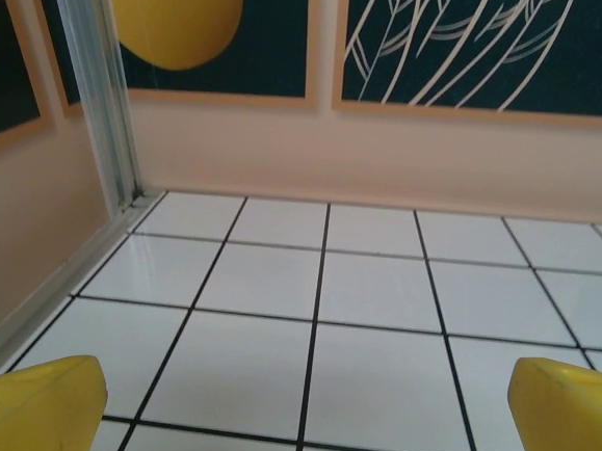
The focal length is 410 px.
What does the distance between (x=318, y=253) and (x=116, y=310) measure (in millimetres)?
186

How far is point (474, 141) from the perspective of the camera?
0.475 metres

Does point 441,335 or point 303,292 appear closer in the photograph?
point 441,335

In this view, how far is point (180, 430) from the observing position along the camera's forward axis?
0.790 ft

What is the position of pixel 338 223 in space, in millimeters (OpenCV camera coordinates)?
(41, -2, 453)

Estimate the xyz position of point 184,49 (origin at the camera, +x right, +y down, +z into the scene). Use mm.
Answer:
(-132, -200, 465)

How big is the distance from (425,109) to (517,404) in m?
0.421

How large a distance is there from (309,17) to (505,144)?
0.264 meters

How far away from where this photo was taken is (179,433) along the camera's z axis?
23.9 cm

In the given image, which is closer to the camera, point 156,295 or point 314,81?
point 156,295

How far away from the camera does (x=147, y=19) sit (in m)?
0.455

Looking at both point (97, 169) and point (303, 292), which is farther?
point (97, 169)

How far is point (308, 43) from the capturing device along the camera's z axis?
447 millimetres

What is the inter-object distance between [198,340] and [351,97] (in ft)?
1.033

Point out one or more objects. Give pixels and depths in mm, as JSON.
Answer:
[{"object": "aluminium post", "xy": [101, 88], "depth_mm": 471}]

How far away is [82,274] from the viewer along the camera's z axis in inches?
14.38

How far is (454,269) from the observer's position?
0.385 meters

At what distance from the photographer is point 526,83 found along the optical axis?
439mm
